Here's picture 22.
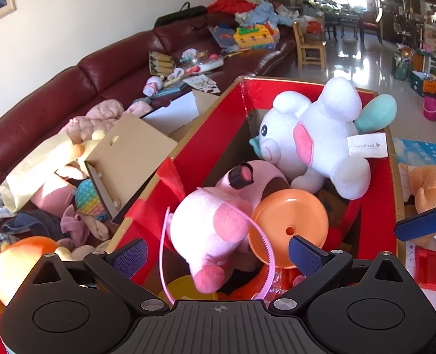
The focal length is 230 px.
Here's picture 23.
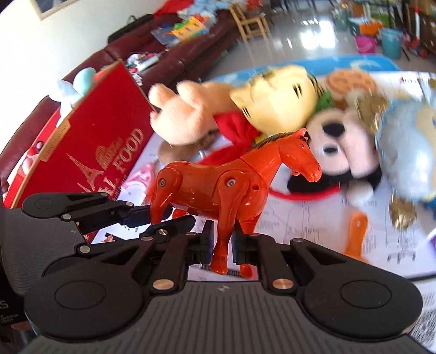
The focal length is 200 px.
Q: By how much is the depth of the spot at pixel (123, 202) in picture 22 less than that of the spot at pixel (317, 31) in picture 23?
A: 139.6 centimeters.
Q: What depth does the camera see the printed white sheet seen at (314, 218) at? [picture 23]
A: Approximately 23.6 centimeters.
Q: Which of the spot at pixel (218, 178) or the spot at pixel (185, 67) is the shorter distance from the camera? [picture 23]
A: The spot at pixel (218, 178).
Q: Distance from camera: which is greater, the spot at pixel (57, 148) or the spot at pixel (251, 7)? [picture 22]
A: The spot at pixel (251, 7).
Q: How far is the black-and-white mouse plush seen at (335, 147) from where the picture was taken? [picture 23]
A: Approximately 19.9 centimeters.
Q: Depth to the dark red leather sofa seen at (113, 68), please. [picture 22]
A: Approximately 124.1 centimeters.
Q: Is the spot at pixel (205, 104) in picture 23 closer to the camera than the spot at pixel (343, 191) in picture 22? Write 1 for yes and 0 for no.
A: 0
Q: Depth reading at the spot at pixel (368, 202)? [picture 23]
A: Approximately 21.5 centimeters.
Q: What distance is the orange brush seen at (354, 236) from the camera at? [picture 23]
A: Approximately 19.5 centimeters.
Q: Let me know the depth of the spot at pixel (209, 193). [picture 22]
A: Approximately 24.6 centimeters.
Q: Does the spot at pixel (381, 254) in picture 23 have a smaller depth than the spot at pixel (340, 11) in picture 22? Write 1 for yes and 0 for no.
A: 1
